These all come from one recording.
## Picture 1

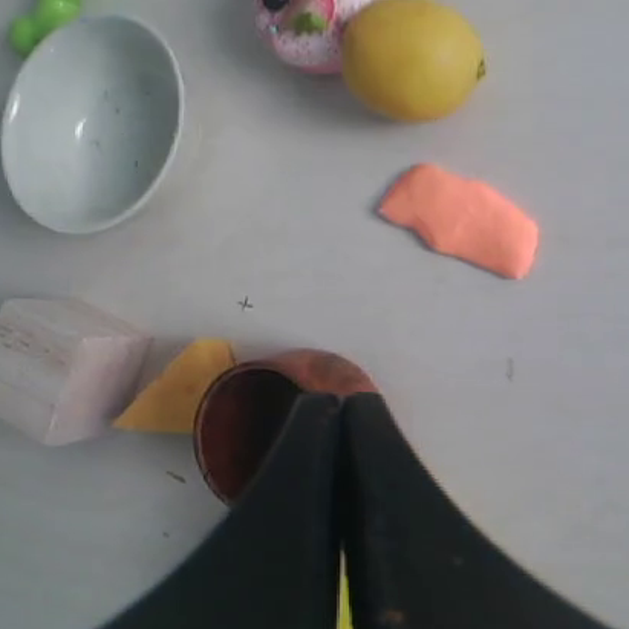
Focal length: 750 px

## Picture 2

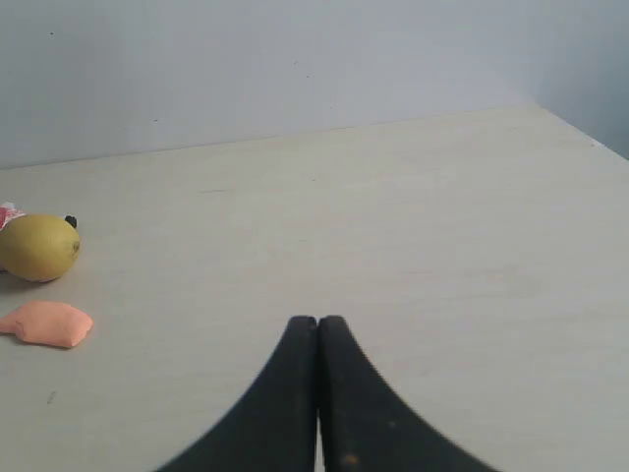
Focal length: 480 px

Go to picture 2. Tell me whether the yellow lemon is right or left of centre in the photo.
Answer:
Left
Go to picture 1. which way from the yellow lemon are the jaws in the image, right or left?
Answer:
Left
